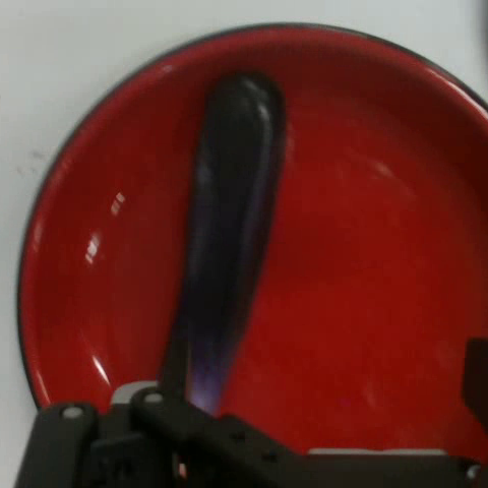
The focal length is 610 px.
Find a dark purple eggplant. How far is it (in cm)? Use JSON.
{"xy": [226, 234], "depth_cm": 29.4}
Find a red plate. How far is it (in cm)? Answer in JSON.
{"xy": [383, 264], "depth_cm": 31.1}
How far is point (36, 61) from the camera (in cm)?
32.1
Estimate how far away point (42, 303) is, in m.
0.302
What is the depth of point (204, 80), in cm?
29.3
